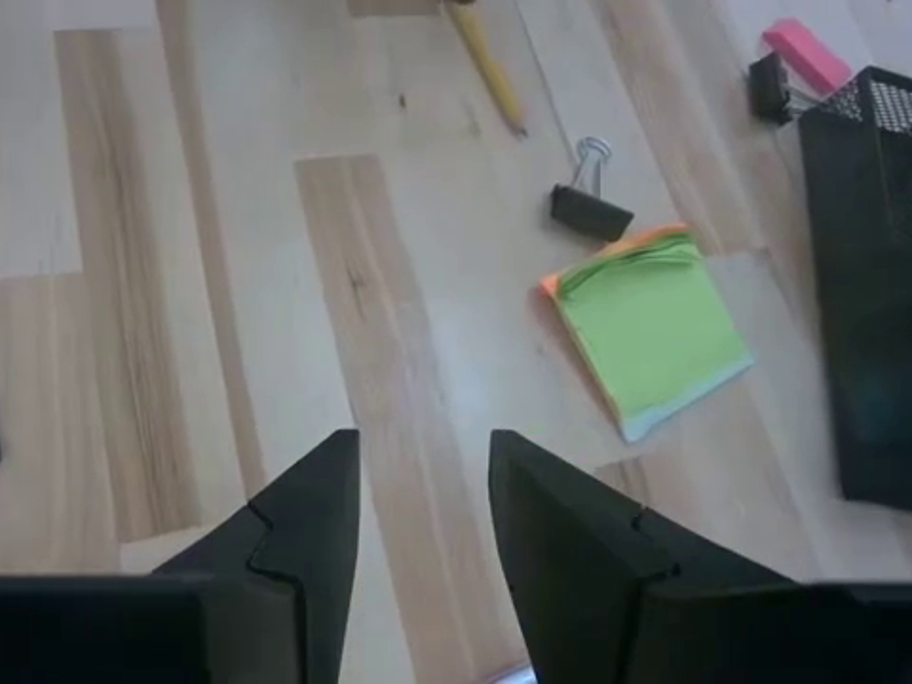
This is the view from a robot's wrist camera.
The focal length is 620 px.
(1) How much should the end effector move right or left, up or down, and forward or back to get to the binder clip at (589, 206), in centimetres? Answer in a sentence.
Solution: Expressed in the hand's own frame, the displacement to the binder clip at (589, 206) is 8.7 centimetres to the right, 1.8 centimetres up and 17.7 centimetres forward.
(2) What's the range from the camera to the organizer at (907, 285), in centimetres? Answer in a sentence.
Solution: Looking through the camera, the organizer at (907, 285) is about 25.3 centimetres away.
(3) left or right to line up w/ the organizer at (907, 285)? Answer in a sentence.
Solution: With the gripper as reference, the organizer at (907, 285) sits to the right.
